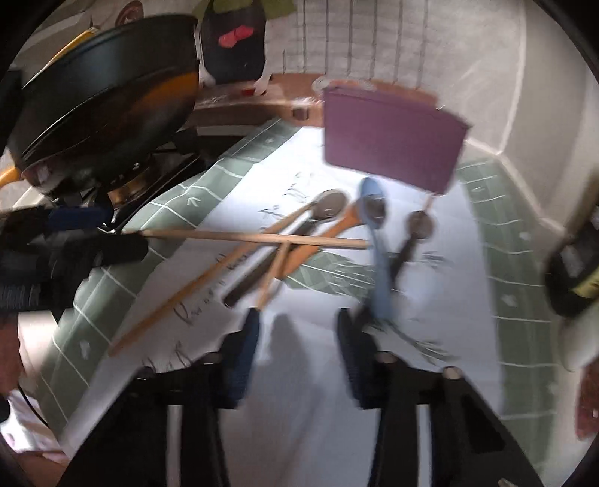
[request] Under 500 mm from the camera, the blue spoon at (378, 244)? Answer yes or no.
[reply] Yes
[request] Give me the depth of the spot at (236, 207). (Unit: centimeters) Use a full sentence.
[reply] From where the picture was taken, the spot at (236, 207) is about 23.5 cm away.
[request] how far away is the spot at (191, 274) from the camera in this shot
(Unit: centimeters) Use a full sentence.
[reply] The spot at (191, 274) has a depth from the camera of 17.7 cm.
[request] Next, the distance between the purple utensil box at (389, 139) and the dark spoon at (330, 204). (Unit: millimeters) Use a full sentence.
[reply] The direct distance between the purple utensil box at (389, 139) and the dark spoon at (330, 204) works out to 112 mm.
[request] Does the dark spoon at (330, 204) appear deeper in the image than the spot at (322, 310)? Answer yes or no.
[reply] Yes
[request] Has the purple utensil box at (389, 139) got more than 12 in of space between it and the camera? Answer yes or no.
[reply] No
